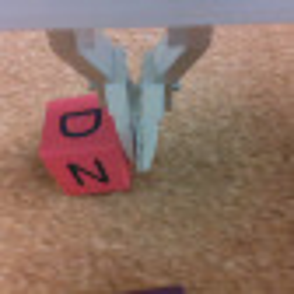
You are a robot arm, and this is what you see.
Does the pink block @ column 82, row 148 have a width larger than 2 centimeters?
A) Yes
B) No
A) Yes
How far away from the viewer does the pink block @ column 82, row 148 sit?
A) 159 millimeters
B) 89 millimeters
A) 159 millimeters
